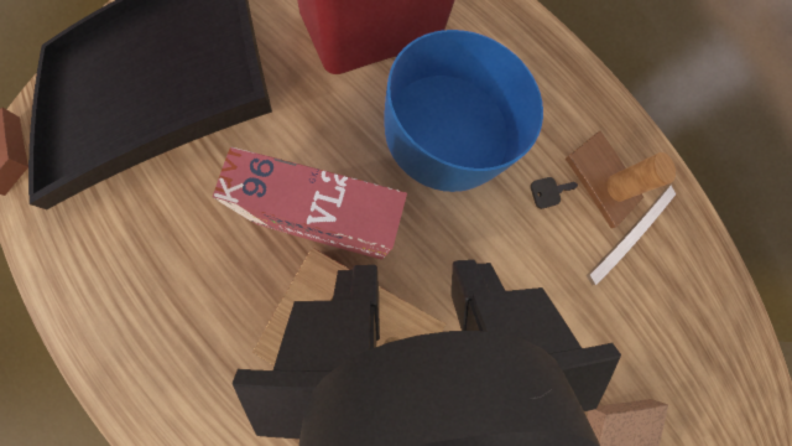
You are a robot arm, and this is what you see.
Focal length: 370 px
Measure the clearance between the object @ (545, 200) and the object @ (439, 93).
3 centimeters
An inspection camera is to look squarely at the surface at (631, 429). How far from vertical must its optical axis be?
0°
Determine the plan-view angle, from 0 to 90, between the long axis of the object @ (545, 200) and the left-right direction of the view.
15°
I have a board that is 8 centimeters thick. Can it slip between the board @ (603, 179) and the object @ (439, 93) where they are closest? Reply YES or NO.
NO
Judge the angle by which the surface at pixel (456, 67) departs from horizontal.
86°
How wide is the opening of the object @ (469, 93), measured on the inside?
10 centimeters
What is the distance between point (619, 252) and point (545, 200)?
8 centimeters
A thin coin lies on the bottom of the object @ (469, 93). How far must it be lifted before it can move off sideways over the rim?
6 centimeters
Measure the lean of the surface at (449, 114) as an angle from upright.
90°
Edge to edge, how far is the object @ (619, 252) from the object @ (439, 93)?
11 centimeters
